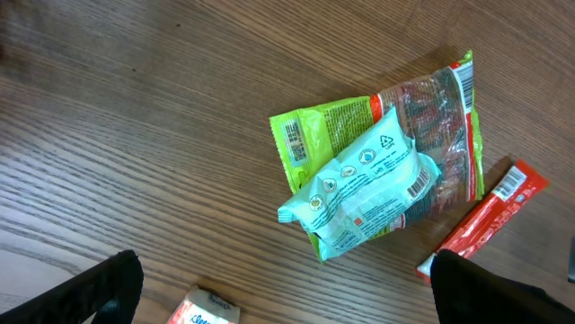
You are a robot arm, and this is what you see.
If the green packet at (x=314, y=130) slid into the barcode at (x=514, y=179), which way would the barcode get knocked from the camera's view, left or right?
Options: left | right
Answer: right
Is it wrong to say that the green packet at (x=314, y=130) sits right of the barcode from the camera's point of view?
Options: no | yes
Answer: yes
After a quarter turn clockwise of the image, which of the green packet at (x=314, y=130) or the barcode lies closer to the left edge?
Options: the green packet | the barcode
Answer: the barcode
